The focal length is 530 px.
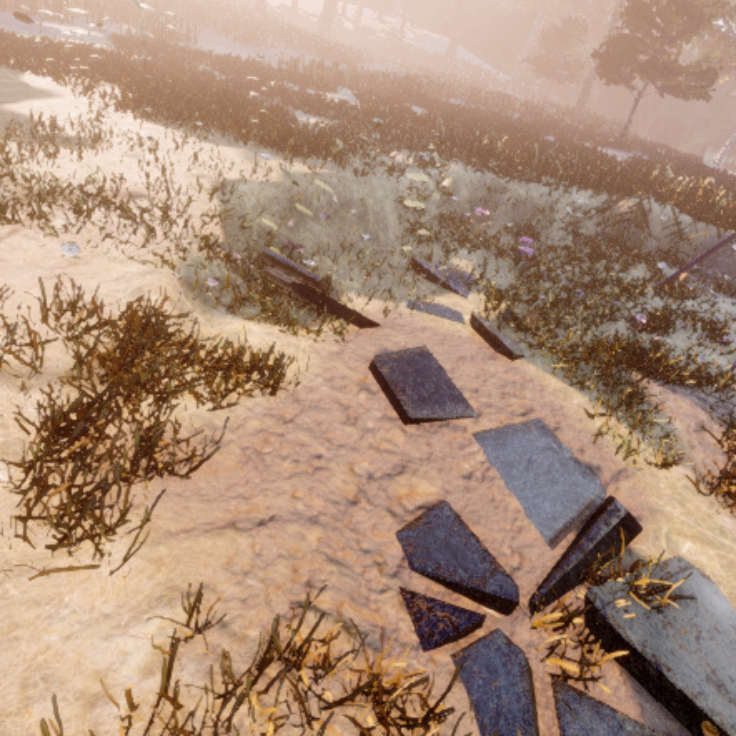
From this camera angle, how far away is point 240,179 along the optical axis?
940cm

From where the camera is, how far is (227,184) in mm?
9769

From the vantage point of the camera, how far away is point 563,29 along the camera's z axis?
46738 mm

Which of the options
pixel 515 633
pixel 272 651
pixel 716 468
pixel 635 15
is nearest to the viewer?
pixel 272 651

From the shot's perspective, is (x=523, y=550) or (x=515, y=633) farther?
(x=523, y=550)

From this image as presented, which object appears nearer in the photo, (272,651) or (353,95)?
(272,651)

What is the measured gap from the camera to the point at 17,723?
3.10 m

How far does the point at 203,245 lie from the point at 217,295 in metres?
0.89

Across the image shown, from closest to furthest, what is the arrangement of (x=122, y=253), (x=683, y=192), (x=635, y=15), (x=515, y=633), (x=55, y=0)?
1. (x=515, y=633)
2. (x=122, y=253)
3. (x=683, y=192)
4. (x=55, y=0)
5. (x=635, y=15)

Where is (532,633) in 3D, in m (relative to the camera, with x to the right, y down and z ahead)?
(1.37, 2.19, 4.35)

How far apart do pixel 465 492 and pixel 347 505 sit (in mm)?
1301

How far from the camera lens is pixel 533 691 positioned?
3.92 metres

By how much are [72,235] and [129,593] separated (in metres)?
5.97

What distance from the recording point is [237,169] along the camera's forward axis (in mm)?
10661

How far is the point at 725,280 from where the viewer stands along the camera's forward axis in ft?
45.2

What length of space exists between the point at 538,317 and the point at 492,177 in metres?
7.49

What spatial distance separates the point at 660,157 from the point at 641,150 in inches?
57.9

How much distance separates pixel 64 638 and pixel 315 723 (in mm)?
1641

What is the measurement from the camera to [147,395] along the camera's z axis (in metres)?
5.78

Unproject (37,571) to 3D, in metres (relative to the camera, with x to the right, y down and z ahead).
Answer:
(-2.23, 1.38, 3.87)

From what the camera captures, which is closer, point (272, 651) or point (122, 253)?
point (272, 651)

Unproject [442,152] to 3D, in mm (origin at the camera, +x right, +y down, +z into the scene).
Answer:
(2294, -6546, 15854)

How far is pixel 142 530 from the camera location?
14.3ft
